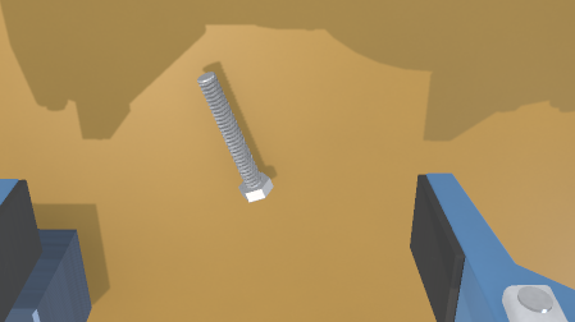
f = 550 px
Still short of the bolt at <236, 139> after the jaws advance 1 centimetre straight ahead? -> yep
Is the spot at pixel <533, 58> less than 17 centimetres from where the fingers end? -> yep
